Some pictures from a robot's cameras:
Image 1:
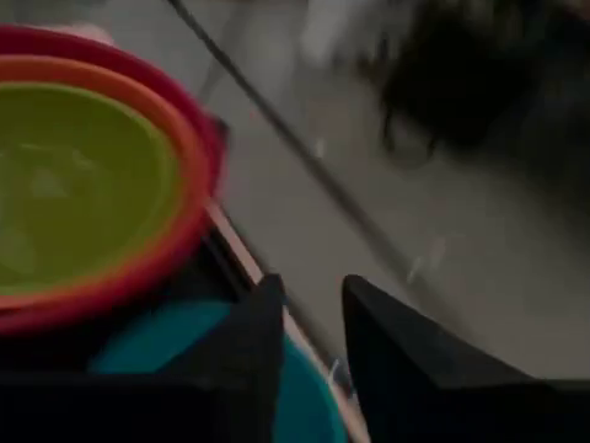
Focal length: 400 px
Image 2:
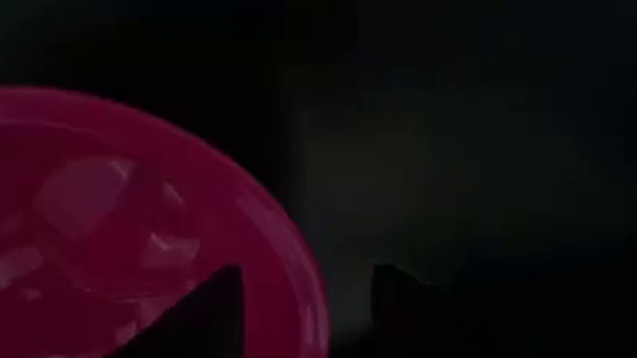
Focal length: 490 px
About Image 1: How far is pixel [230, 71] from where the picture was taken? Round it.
Around 188 cm.
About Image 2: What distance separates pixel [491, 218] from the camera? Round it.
Approximately 16 cm.
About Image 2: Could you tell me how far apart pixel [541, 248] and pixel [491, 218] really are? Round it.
It comes to 2 cm.
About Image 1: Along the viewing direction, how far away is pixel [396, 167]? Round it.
Looks like 179 cm.
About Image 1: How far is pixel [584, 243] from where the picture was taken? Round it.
Approximately 189 cm.
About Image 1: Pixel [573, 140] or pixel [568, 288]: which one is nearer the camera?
The closer one is pixel [568, 288].
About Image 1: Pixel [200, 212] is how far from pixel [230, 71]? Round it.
It comes to 179 cm.
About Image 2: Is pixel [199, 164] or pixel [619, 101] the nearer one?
Pixel [199, 164] is closer.
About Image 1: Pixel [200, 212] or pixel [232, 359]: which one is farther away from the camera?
Pixel [200, 212].
